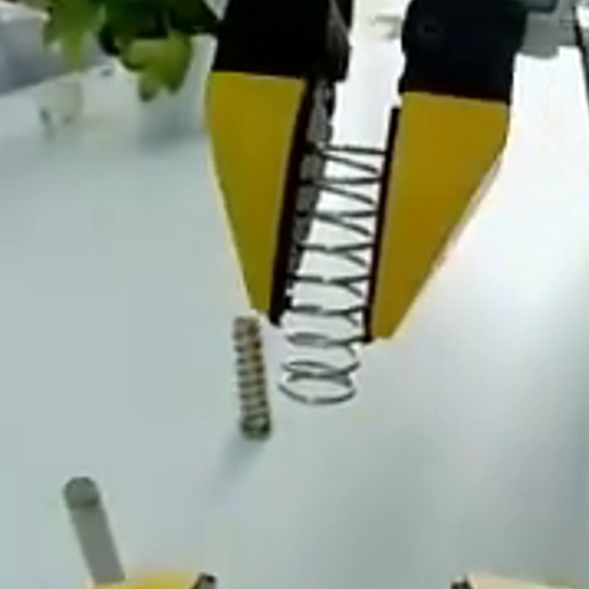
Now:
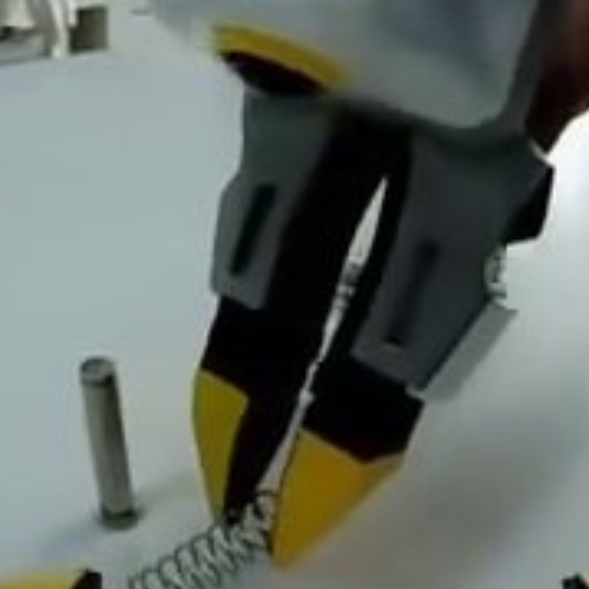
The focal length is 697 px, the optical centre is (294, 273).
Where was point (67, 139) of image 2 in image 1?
out of view
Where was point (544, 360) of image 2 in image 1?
[344, 463]
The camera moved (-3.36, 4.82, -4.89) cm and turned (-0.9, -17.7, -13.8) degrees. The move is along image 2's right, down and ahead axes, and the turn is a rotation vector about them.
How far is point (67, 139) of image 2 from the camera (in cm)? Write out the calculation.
Same point in image 1: out of view, so can't triangulate
Depth: about 65.0 cm
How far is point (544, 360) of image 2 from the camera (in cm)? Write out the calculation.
Same point in image 1: (344, 463)
Lens distortion: too large to triangulate
Depth: about 32.4 cm
